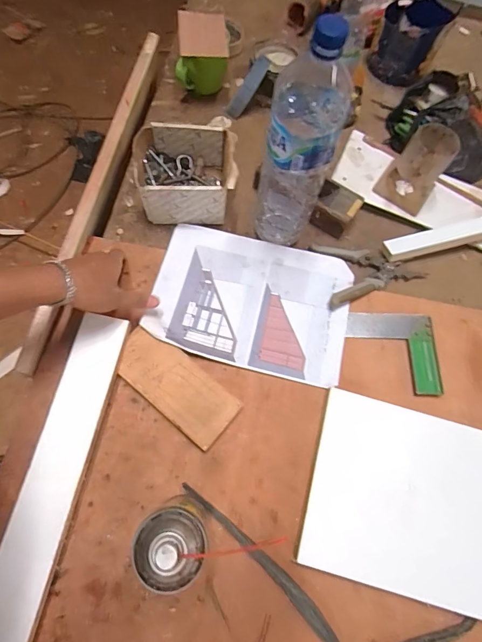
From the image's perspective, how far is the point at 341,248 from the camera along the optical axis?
627 millimetres

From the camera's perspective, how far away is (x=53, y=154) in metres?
1.551

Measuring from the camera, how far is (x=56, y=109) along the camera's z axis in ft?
5.308

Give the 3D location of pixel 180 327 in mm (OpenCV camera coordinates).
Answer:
(-87, 9, 547)

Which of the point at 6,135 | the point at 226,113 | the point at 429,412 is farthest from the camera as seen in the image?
the point at 6,135

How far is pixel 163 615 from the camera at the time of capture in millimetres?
432

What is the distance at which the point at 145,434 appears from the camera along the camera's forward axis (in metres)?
0.500

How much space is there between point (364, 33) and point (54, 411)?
2.549ft

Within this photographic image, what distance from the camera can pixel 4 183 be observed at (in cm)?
149.0

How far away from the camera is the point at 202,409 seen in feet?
1.639

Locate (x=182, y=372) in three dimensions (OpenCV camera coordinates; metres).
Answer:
(-0.080, 0.071, 0.513)

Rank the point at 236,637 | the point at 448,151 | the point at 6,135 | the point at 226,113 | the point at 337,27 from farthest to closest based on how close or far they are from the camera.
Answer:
1. the point at 6,135
2. the point at 226,113
3. the point at 448,151
4. the point at 236,637
5. the point at 337,27

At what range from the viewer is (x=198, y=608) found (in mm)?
437

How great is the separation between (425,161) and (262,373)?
409mm

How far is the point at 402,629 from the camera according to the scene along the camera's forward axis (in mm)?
426

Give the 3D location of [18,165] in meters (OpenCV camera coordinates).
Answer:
(-0.896, -0.627, 1.512)

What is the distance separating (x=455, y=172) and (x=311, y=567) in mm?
689

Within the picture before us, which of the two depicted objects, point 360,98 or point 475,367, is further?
point 360,98

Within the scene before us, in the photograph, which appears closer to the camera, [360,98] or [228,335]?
[228,335]

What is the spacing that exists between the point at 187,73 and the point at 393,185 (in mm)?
420

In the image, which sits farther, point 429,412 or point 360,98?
point 360,98

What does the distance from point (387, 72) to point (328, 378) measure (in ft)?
2.162

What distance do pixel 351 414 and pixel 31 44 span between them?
7.072ft
